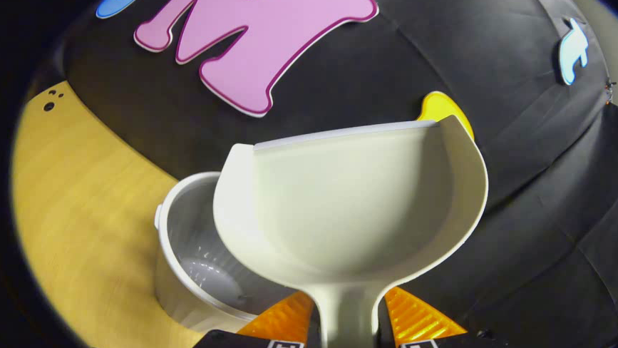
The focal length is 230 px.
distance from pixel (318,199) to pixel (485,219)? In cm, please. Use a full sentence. Measured point to point, pixel (318,199) and pixel (485,219) are 53.1 cm apart.
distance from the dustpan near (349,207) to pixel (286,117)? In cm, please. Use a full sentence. Measured point to point, the dustpan near (349,207) and pixel (286,117) are 21.7 cm apart.
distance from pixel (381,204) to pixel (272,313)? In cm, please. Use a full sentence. Measured point to point, pixel (381,204) and pixel (272,313) are 10.3 cm apart.
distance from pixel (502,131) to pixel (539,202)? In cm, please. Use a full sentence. Measured point to point, pixel (502,131) and pixel (539,202) are 28.9 cm apart.
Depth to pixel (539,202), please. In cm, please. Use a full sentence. From where the picture was taken, pixel (539,202) is about 36.4 cm away.
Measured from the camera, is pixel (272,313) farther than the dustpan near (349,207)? No
